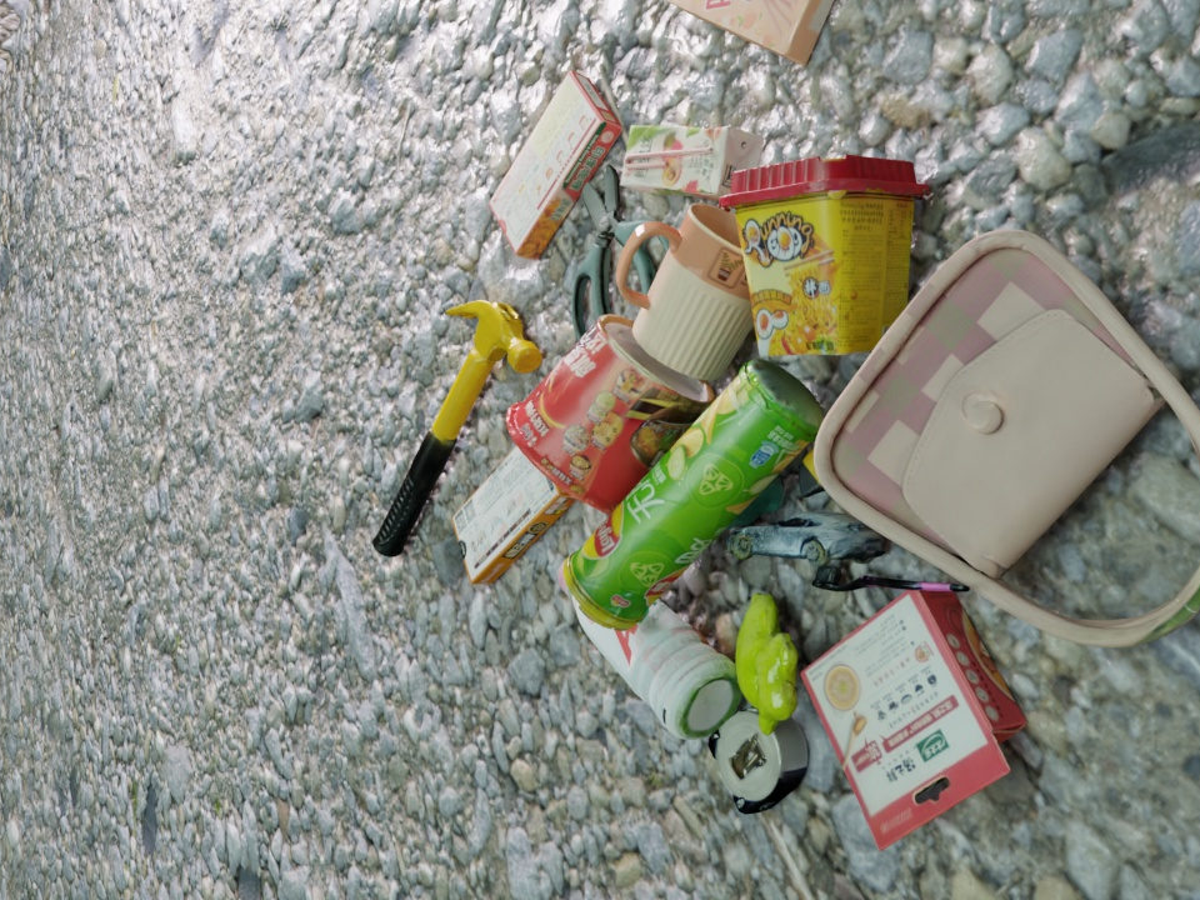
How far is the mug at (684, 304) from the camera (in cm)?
84.6
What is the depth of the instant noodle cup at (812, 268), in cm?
76.6
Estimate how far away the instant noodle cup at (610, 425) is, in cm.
88.2
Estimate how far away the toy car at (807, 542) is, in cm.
79.3
